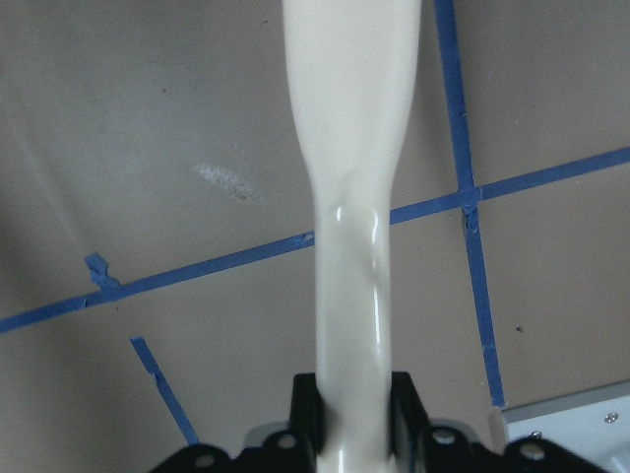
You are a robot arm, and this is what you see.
Prompt: Which is closer: the point at (451, 407), the point at (225, 84)? Answer in JSON.
Response: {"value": "point at (225, 84)"}

Prompt: How far apart, point to point, are the point at (451, 407) and the point at (68, 162)? Use metres. Answer in JSON.
Response: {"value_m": 0.327}

Prompt: Please tell me the depth of the point at (301, 356) as seen from the camera. Use metres. Answer in JSON.
Response: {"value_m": 0.337}

Prompt: distance camera the point at (548, 216)
Use metres. Answer in JSON.
Response: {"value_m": 0.303}

